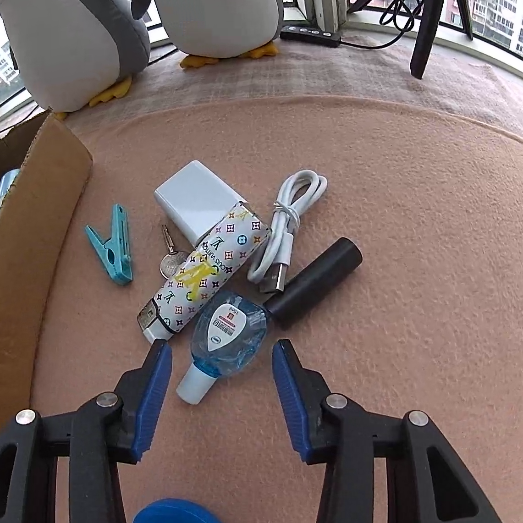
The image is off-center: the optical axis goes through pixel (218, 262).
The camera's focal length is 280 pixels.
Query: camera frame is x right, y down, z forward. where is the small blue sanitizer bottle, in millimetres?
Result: (3, 29, 120)
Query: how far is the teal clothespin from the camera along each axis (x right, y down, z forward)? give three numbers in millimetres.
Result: (-64, -17, 162)
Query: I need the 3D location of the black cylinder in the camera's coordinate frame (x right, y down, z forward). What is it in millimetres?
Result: (42, 4, 121)
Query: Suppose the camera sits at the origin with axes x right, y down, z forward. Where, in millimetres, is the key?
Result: (-28, -9, 158)
